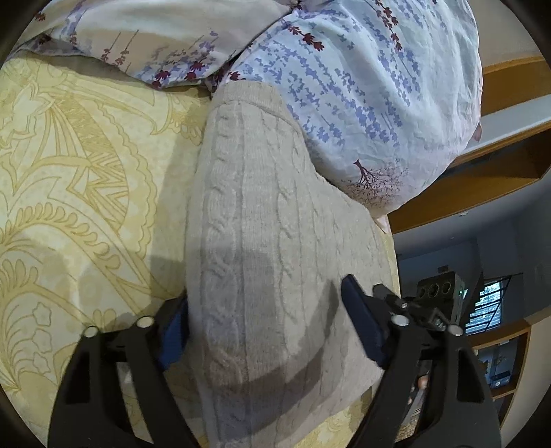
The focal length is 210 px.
Which one is more in the foreground, the surface at (263, 207) or the surface at (205, 102)? the surface at (263, 207)
What distance is the floral duvet located at (361, 103) from the camera at? around 0.16 meters
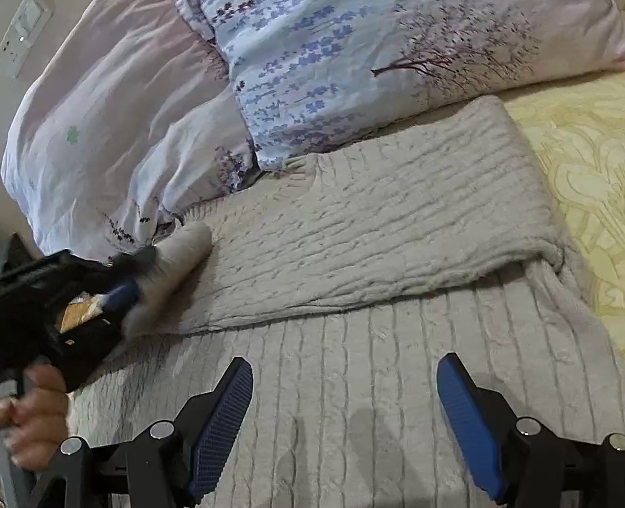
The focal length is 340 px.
Which one is more in the foreground, the surface at (508, 340) or the floral pillows located at (401, 16)? the surface at (508, 340)
What distance is the surface at (282, 314) from the camera at? around 0.21 meters
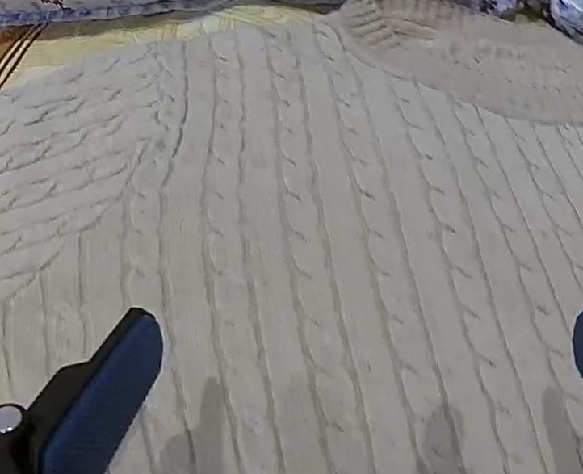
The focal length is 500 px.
Which one is more in the foreground, the sweater located at (372, 230) or the surface at (551, 56)? the sweater located at (372, 230)
What distance is the ribbed collar located at (534, 85) from the camera at? around 0.24 meters
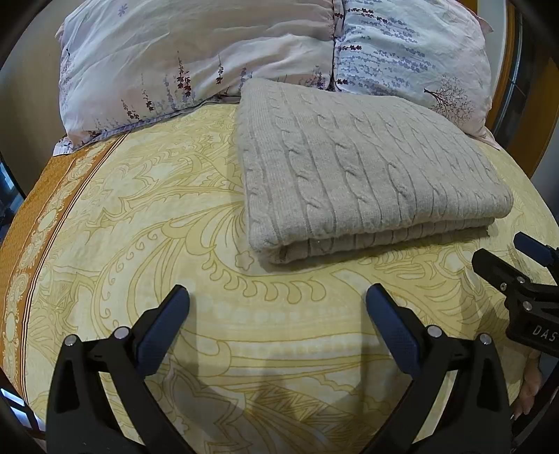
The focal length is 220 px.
Which one is more in the foreground, the surface at (214, 79) or the surface at (294, 111)? the surface at (294, 111)
What distance is the surface at (331, 89) from the camera at? around 0.29 meters
